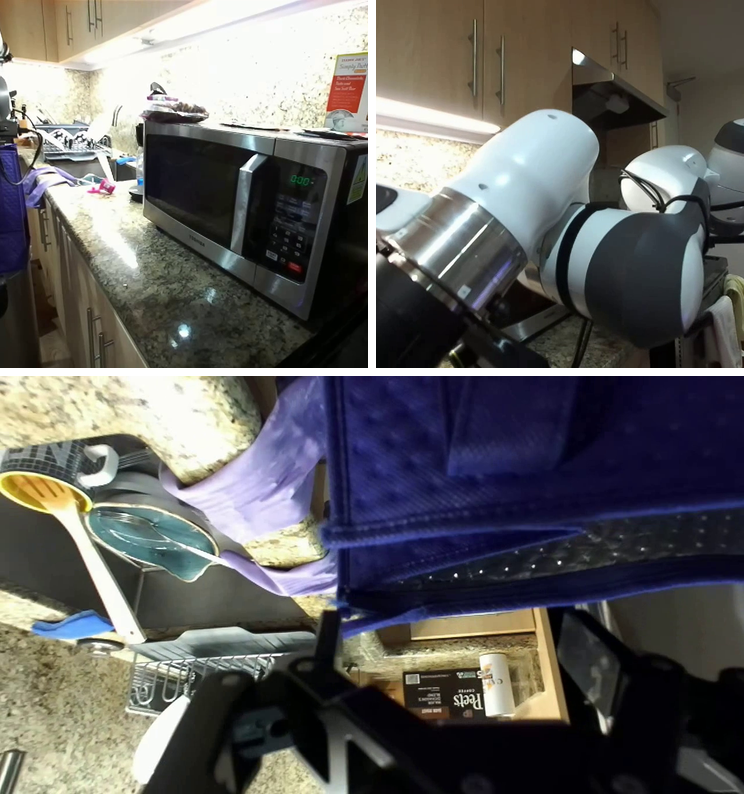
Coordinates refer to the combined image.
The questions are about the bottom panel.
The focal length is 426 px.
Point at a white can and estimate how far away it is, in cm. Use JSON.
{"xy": [495, 683], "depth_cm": 105.0}
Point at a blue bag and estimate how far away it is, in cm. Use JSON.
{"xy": [395, 469], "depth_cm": 15.4}
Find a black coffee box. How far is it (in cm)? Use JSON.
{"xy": [445, 695], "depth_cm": 118.2}
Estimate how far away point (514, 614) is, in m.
1.033
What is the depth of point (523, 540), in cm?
19.9
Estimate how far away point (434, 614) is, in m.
0.224
